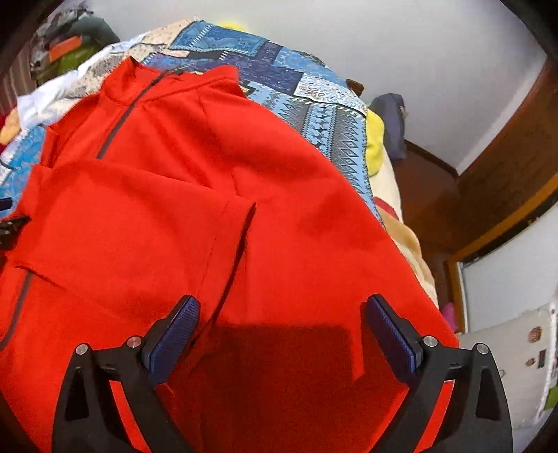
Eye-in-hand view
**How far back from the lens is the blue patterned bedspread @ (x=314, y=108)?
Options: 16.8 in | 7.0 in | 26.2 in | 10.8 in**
10.8 in

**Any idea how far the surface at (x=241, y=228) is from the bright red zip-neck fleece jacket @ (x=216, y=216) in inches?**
0.8 in.

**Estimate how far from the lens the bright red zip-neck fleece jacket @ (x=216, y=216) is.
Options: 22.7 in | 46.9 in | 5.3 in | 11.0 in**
5.3 in

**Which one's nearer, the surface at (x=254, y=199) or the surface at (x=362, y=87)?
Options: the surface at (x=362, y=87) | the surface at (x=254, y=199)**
the surface at (x=254, y=199)

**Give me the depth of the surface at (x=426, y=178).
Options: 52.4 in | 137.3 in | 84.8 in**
52.4 in

